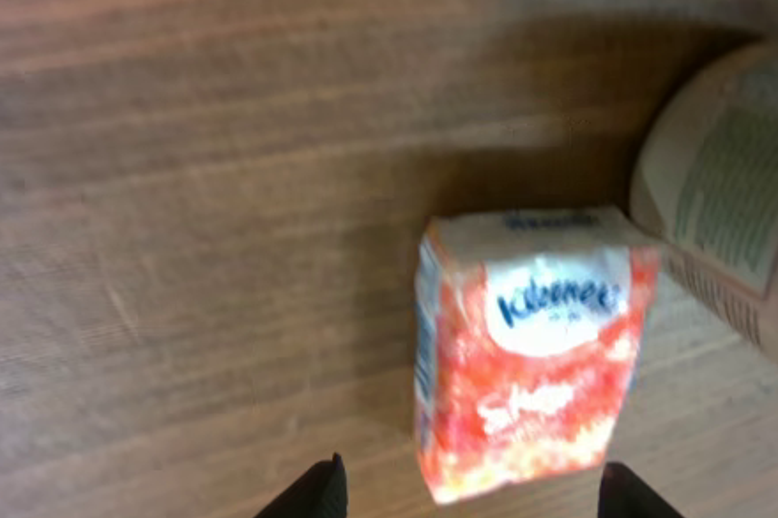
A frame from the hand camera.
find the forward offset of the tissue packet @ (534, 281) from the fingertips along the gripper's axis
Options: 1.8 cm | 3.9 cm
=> 3.9 cm
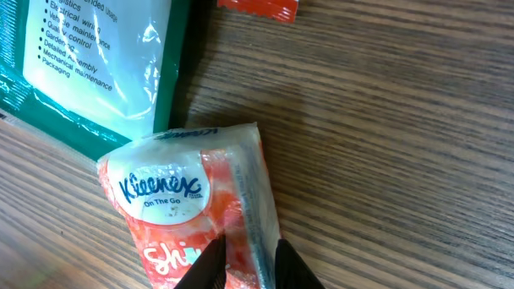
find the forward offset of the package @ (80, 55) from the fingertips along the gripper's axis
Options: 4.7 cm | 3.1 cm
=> 3.1 cm
